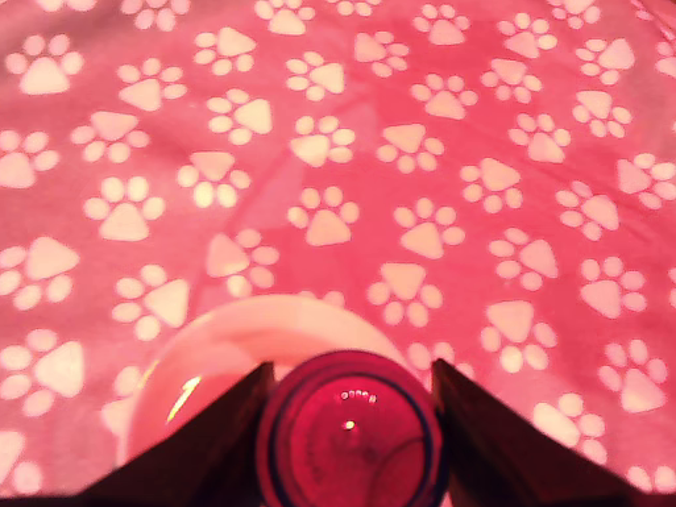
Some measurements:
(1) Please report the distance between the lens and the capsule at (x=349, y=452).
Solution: It's 4.2 inches away.
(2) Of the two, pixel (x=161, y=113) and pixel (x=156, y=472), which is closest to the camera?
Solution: Pixel (x=156, y=472) is in front.
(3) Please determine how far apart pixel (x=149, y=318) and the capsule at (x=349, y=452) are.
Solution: Roughly 6.2 inches.
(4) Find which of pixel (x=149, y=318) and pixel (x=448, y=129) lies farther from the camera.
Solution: It's pixel (x=448, y=129).
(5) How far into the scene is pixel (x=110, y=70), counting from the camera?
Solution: Roughly 11.6 inches.
